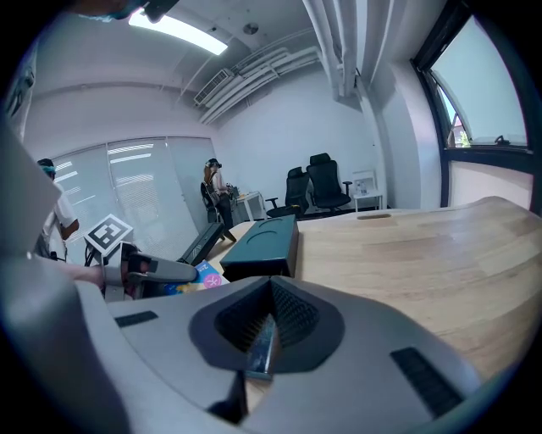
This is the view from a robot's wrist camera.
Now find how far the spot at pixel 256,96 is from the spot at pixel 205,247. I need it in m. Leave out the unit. 3.09
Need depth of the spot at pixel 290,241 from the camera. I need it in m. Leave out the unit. 0.27
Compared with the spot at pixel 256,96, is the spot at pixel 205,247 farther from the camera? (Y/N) N
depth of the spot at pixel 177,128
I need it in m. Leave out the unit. 2.05
